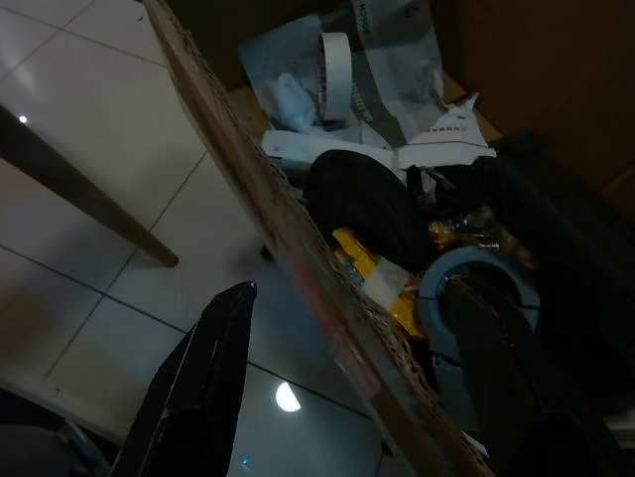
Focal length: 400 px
Question: Let me know the depth of point (274, 392).
Answer: 75 cm

Question: What's the range from the camera to point (159, 197)?
Answer: 91 cm

Question: Report the depth value at point (516, 339).
Answer: 8 cm

Question: Taking depth into account, what's the distance between point (484, 309) and point (516, 339)?
Answer: 1 cm

Question: Determine whether point (484, 309) or point (156, 289) is closer to the camera.
Answer: point (484, 309)

Question: Taking depth into account, what's the distance between point (156, 289) and point (202, 361)?
Answer: 82 cm

Question: Depth check: which is nearer the camera, point (202, 361) or point (63, 186)?
Answer: point (202, 361)

